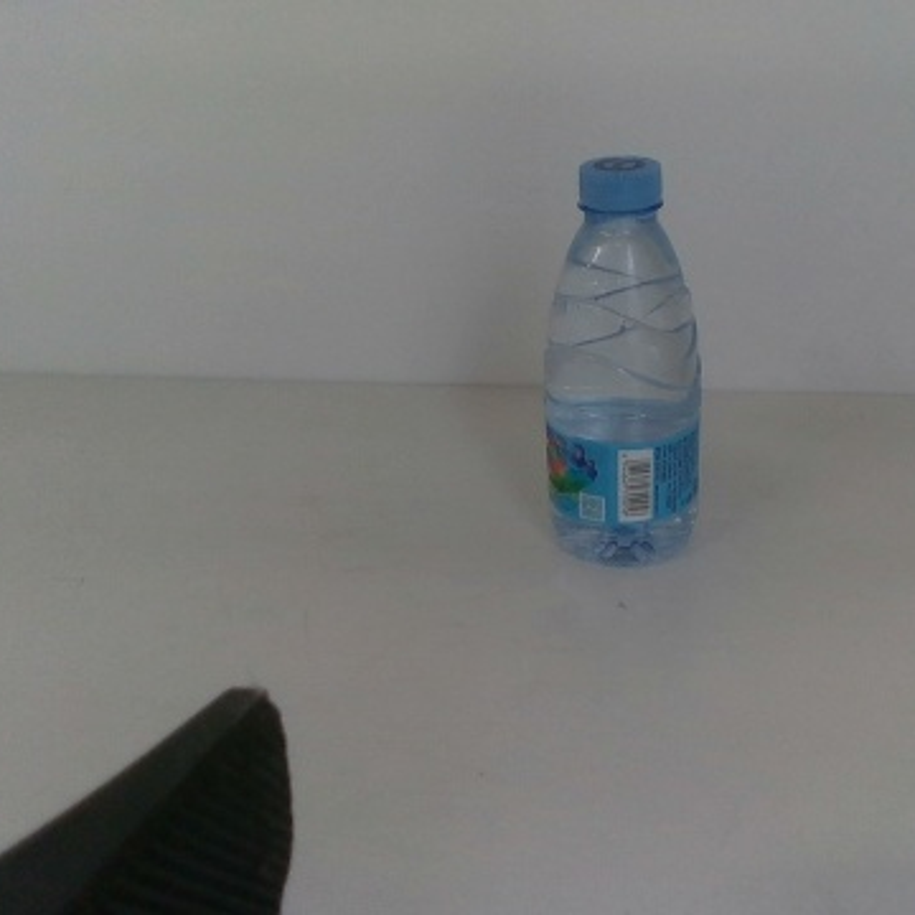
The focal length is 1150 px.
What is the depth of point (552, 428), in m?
0.48
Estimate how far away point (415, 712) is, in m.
0.41
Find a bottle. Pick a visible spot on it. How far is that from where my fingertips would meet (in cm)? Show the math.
Where the fingertips would meet: pixel (634, 763), depth ≈ 11.9 cm
Bottle: pixel (618, 354), depth ≈ 45.2 cm
Forward = object depth - fingertip depth = 45.2 - 11.9 = 33.3 cm
Right of the fingertips ≈ 1.3 cm
Down from the fingertips ≈ -7.2 cm
Straight-line distance = √(forward² + right² + down²) = √(33.3² + 1.3² + (-7.2)²) = 34.1 cm
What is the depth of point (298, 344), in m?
0.67
